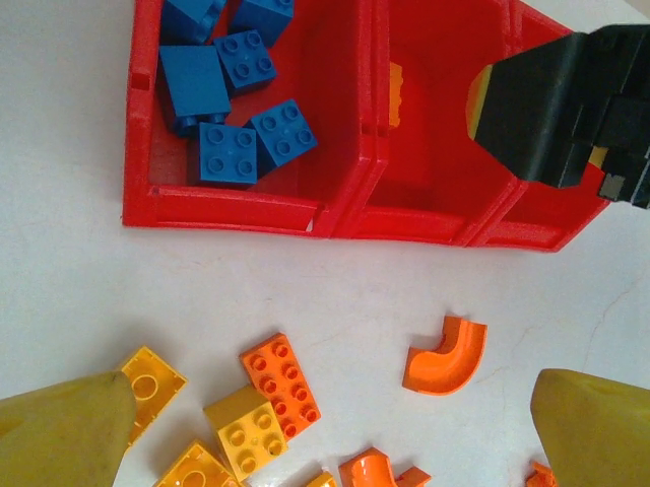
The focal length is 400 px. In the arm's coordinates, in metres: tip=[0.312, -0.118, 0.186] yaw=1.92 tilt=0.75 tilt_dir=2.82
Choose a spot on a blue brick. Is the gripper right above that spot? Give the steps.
Blue brick: pixel (190, 68)
Where the gripper would land: (191, 331)
Error right in the picture ≈ -0.012 m
Error up in the picture ≈ 0.145 m
Picture right, in the arm's axes = (cos(yaw), sin(yaw)) = (cos(1.92), sin(1.92)) = (-0.342, 0.940)
Picture up, in the arm's axes = (-sin(yaw), cos(yaw)) = (-0.940, -0.342)
Move = error right × picture right + error up × picture up = -0.012 × (-0.342, 0.940) + 0.145 × (-0.940, -0.342) = (-0.132, -0.061) m
New position = tip + move = (0.312, -0.118) + (-0.132, -0.061) = (0.180, -0.179) m
Length of the move = √((-0.132)² + (-0.061)²) = 0.145 m
Lined up (within 0.02 m)? 0.145 ≥ 0.02, so no
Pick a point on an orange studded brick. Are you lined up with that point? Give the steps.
Orange studded brick: pixel (269, 362)
Where the gripper would land: (191, 331)
Error right in the picture ≈ 0.047 m
Error up in the picture ≈ -0.022 m
Picture right, in the arm's axes = (cos(yaw), sin(yaw)) = (cos(1.92), sin(1.92)) = (-0.342, 0.940)
Picture up, in the arm's axes = (-sin(yaw), cos(yaw)) = (-0.940, -0.342)
Move = error right × picture right + error up × picture up = 0.047 × (-0.342, 0.940) + (-0.022) × (-0.940, -0.342) = (0.005, 0.052) m
New position = tip + move = (0.312, -0.118) + (0.005, 0.052) = (0.317, -0.066) m
Length of the move = √(0.005² + 0.052²) = 0.052 m
Lined up (within 0.02 m)? 0.052 ≥ 0.02, so no
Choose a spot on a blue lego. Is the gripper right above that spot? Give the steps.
Blue lego: pixel (249, 68)
Where the gripper would land: (191, 331)
Error right in the picture ≈ 0.024 m
Error up in the picture ≈ 0.158 m
Picture right, in the arm's axes = (cos(yaw), sin(yaw)) = (cos(1.92), sin(1.92)) = (-0.342, 0.940)
Picture up, in the arm's axes = (-sin(yaw), cos(yaw)) = (-0.940, -0.342)
Move = error right × picture right + error up × picture up = 0.024 × (-0.342, 0.940) + 0.158 × (-0.940, -0.342) = (-0.157, -0.031) m
New position = tip + move = (0.312, -0.118) + (-0.157, -0.031) = (0.155, -0.149) m
Length of the move = √((-0.157)² + (-0.031)²) = 0.160 m
Lined up (within 0.02 m)? 0.160 ≥ 0.02, so no
